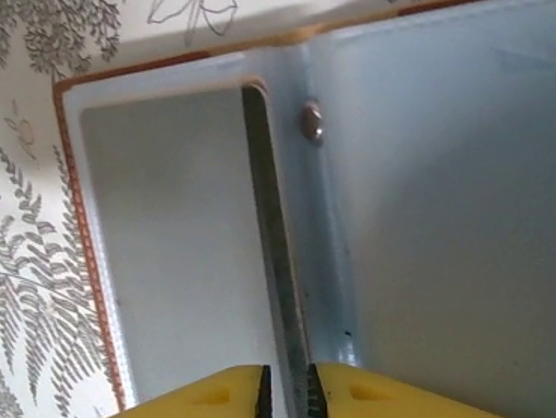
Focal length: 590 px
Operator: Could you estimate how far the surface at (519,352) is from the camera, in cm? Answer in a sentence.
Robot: The surface at (519,352) appears at a camera distance of 8 cm.
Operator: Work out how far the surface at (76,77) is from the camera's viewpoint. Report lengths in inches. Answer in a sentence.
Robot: The z-distance from the camera to the surface at (76,77) is 6 in.
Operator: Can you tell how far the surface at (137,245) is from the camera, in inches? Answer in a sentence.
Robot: Relative to the camera, the surface at (137,245) sits at a depth of 5 in.
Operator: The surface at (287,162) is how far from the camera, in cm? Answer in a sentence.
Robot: Along the camera's viewing axis, the surface at (287,162) is 10 cm out.
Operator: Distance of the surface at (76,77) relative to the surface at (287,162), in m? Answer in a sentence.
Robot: The distance of the surface at (287,162) from the surface at (76,77) is about 0.08 m.
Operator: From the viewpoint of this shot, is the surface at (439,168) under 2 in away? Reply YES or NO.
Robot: NO
